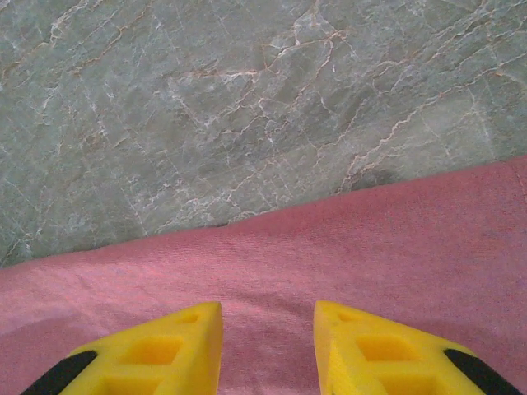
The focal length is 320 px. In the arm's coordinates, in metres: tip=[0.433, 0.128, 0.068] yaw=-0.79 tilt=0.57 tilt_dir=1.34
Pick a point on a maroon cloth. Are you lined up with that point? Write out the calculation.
Maroon cloth: pixel (425, 254)
Going straight down, the gripper lands at: (302, 280)
Offset right in the image ~ 0.048 m
Offset up in the image ~ 0.013 m
Image right, in the arm's axes = (cos(yaw), sin(yaw)) = (cos(-0.79), sin(-0.79)) = (0.704, -0.710)
Image up, in the arm's axes = (-sin(yaw), cos(yaw)) = (0.710, 0.704)
Move = offset right * image right + offset up * image up = 0.048 * (0.704, -0.710) + 0.013 * (0.710, 0.704) = (0.043, -0.025) m
Target = tip + move = (0.433, 0.128) + (0.043, -0.025) = (0.476, 0.103) m
Distance to move = sqrt(0.043**2 + (-0.025)**2) = 0.050 m
Lined up (within 0.02 m)? 0.050 >= 0.02, so no
